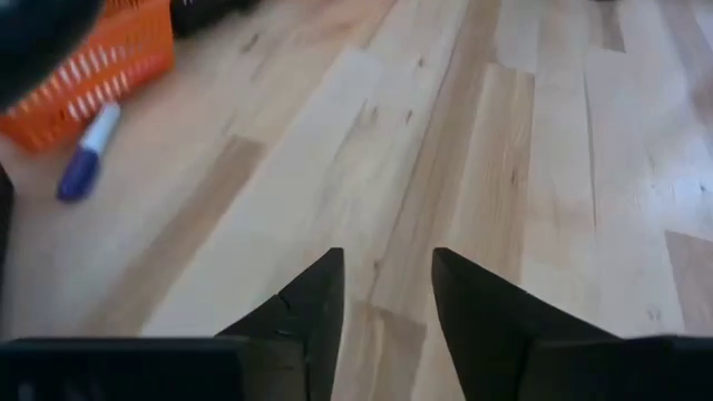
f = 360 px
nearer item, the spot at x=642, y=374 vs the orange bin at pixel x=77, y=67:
the spot at x=642, y=374
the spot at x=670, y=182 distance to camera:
0.256m
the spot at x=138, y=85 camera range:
0.277m
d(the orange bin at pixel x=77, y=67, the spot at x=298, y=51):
0.167m
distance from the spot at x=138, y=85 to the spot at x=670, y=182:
0.402m
